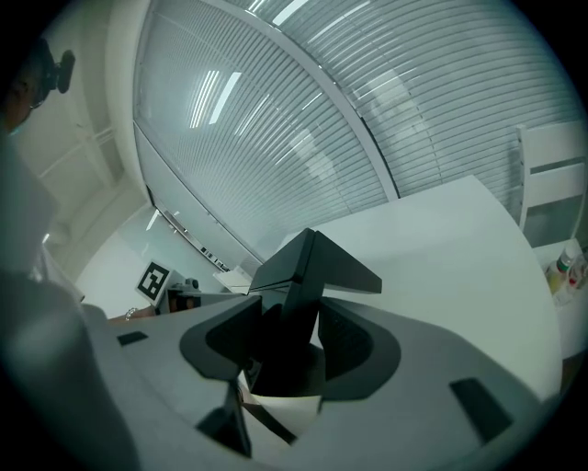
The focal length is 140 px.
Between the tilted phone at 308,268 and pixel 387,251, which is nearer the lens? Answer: The tilted phone at 308,268
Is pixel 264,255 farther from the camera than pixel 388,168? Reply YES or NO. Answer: YES
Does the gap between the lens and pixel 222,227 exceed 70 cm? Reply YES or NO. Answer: YES
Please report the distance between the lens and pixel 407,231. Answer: 27.8 cm
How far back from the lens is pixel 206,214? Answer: 99.8 cm
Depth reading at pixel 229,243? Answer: 115.8 cm
